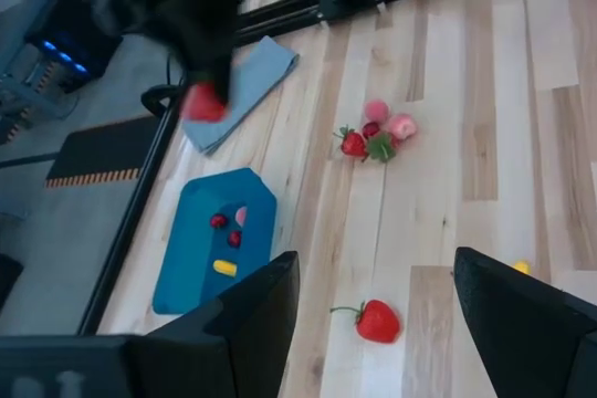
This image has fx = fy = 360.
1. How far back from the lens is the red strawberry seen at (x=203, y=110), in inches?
It's about 10.9 inches away.
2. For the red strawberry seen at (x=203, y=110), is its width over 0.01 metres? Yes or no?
yes
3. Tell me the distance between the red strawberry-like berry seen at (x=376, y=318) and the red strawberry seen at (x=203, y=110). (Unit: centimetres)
Around 24.7 centimetres, point to point.
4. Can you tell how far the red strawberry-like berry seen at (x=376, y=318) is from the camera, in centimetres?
It's about 35.5 centimetres away.
